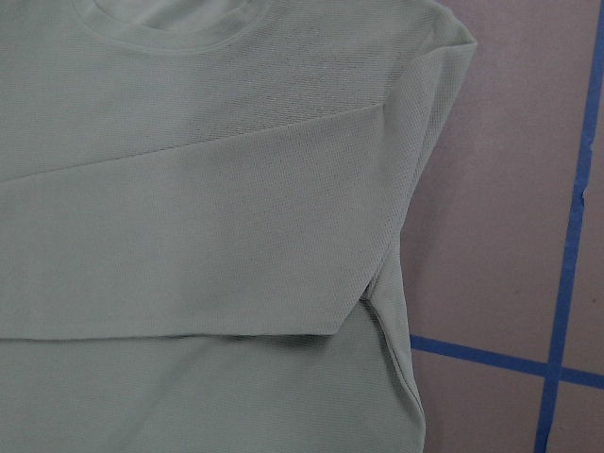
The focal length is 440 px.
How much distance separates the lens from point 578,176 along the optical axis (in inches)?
13.18

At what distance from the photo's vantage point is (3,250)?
0.361 metres

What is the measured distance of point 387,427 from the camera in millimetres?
320

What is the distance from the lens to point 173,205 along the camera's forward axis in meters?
0.355

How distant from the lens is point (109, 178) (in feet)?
1.188

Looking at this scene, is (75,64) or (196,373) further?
(75,64)

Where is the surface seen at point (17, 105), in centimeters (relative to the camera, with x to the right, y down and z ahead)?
(-24.9, -10.5, 37.9)

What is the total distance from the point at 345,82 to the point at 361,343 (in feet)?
0.687

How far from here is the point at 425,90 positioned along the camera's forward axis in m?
0.319

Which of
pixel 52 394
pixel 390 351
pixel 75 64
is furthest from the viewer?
pixel 75 64

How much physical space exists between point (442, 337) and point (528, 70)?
0.223 metres

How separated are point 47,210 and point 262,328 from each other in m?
0.207

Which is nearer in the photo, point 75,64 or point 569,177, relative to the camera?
point 569,177

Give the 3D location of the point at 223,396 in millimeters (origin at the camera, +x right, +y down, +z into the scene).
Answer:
(-61, 131, 332)

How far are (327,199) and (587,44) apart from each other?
0.242m

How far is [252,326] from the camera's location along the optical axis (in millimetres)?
329

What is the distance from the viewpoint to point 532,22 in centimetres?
35.4

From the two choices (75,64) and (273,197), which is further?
(75,64)

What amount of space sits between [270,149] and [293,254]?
0.287 feet

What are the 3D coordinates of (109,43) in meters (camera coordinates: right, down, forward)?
(-0.169, -0.159, 0.381)

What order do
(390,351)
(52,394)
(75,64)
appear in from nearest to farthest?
(390,351)
(52,394)
(75,64)

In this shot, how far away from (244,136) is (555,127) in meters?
0.246

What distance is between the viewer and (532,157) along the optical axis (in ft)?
1.114
